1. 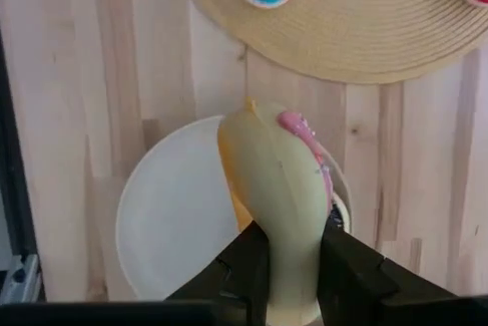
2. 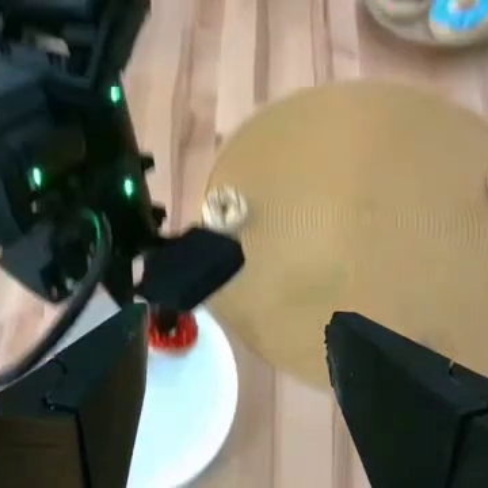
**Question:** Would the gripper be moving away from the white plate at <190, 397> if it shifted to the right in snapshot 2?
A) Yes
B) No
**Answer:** A) Yes

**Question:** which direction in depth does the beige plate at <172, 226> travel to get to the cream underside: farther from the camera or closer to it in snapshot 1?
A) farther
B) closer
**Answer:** B) closer

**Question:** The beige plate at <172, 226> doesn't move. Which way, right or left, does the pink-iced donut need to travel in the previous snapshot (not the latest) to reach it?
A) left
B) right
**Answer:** A) left

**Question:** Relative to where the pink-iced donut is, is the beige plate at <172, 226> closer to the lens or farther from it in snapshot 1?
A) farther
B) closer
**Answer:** A) farther

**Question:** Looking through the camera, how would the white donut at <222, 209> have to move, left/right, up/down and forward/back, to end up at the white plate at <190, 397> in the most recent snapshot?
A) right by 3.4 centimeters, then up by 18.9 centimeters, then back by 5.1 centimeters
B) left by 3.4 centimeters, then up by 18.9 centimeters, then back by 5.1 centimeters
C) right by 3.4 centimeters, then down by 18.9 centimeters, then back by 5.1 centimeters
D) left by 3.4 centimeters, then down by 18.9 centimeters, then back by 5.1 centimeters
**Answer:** D) left by 3.4 centimeters, then down by 18.9 centimeters, then back by 5.1 centimeters

